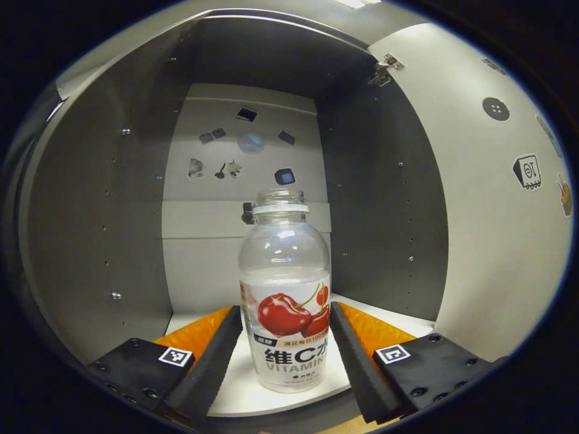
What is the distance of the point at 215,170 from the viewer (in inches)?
14.30

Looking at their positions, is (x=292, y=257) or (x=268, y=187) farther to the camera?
(x=268, y=187)

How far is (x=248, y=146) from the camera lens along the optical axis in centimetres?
39.9

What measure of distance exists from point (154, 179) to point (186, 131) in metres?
0.176

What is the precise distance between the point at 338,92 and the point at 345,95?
0.130 ft

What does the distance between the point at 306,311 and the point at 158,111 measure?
0.329 m

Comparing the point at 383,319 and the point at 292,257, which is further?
the point at 383,319

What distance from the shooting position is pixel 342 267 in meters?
0.399

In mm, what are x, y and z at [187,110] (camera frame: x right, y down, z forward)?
(-239, -292, 346)

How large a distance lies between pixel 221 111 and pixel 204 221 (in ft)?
0.994

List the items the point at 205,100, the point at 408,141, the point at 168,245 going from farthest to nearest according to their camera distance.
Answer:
the point at 205,100, the point at 168,245, the point at 408,141

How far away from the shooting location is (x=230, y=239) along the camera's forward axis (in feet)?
1.143

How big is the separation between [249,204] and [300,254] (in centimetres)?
27.6

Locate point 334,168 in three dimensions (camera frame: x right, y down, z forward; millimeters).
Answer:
(105, -129, 429)

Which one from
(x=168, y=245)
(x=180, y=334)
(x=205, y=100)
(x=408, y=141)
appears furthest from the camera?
(x=205, y=100)

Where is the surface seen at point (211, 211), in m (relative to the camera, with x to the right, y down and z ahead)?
(-0.147, -0.013, 0.342)

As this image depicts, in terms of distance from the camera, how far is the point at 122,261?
5.00 inches

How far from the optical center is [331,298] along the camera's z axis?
38.9 centimetres

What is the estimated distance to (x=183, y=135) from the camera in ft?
1.112

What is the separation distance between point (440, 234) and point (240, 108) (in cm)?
50.7

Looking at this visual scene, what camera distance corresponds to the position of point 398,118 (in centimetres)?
24.6

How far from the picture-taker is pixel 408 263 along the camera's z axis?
0.816 feet

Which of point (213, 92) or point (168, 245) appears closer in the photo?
point (168, 245)
